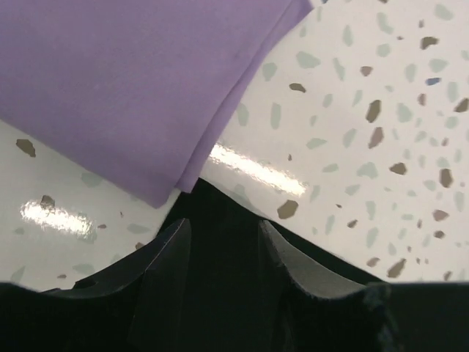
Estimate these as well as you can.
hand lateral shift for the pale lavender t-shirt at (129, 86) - left by 6 cm
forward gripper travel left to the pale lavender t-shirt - 7 cm
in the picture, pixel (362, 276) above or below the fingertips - below
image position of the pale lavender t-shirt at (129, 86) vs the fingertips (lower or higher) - higher
